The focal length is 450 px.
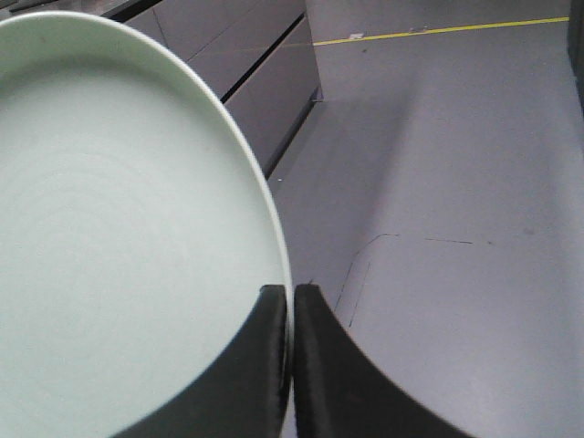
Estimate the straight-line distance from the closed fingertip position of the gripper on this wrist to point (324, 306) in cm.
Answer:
2.1

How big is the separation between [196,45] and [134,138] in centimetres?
145.4

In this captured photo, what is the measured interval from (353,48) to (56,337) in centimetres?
324.5

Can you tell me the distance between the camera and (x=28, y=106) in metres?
0.166

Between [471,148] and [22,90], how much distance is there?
6.332 ft

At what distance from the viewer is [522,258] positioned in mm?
1371

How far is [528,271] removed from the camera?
1329 millimetres

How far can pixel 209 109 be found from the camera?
0.141 metres

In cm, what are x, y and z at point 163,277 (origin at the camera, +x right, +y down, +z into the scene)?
(-4.2, 2.5, 15.1)

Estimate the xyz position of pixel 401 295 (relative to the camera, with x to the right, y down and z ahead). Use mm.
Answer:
(336, 281, 1373)

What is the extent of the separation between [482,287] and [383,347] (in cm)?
34.7

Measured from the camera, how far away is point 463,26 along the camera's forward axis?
3000 millimetres

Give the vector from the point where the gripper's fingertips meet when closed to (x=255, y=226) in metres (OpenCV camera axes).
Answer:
(-0.011, -0.022, 0.024)

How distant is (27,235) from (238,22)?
172.9 centimetres

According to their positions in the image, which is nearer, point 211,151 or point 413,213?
point 211,151

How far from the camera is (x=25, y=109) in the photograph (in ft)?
0.545

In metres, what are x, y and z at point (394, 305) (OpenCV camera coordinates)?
(0.311, 0.306, 1.351)

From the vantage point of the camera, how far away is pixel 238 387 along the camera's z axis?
71 mm

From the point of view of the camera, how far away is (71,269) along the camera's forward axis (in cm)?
15.9

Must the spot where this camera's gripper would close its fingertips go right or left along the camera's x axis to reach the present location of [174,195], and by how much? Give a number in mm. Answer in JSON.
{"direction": "left", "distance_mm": 39}

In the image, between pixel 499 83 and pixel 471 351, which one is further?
pixel 499 83

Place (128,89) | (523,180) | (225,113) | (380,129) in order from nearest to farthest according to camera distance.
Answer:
1. (225,113)
2. (128,89)
3. (523,180)
4. (380,129)

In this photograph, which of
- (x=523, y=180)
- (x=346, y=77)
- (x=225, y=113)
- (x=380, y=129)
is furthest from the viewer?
(x=346, y=77)

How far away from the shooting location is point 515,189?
162.6 centimetres

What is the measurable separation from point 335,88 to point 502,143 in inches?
44.36

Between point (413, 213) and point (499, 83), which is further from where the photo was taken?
point (499, 83)

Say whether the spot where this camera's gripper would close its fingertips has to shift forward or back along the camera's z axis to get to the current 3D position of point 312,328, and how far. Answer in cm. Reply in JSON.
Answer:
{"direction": "back", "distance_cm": 2.8}
